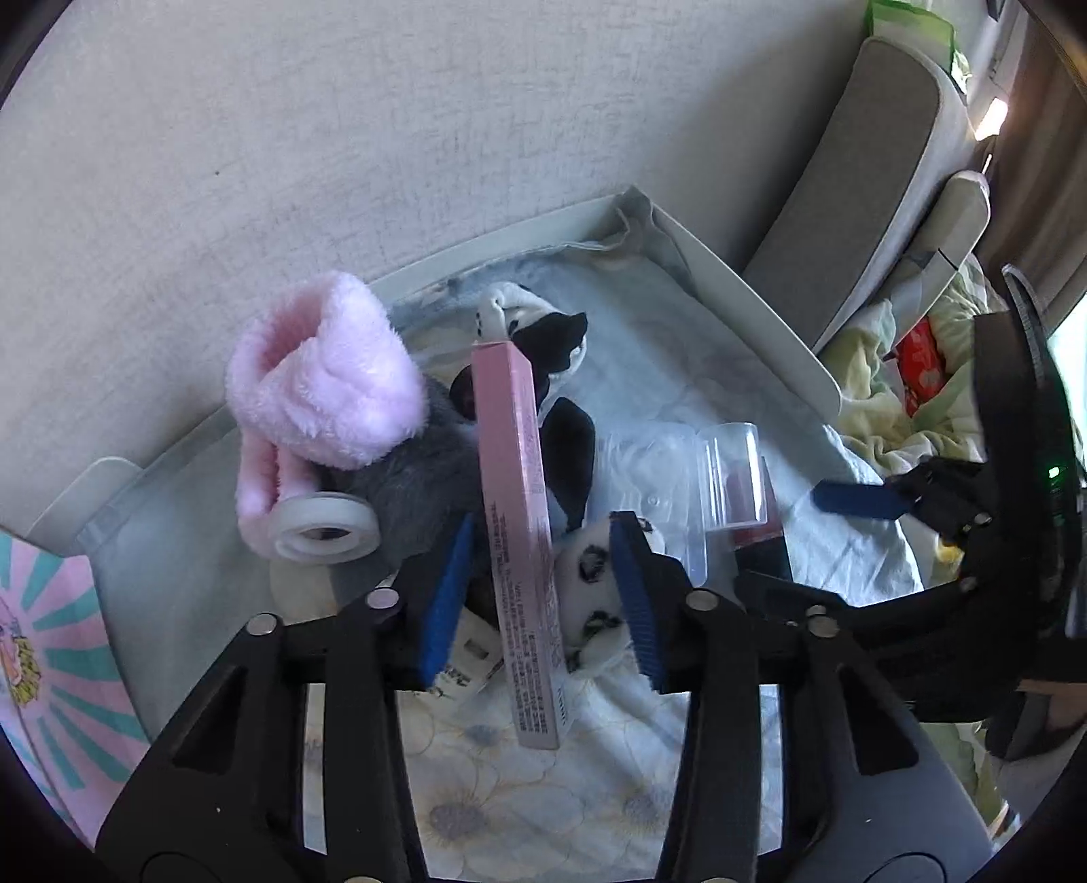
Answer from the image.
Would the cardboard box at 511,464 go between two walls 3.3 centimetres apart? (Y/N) Y
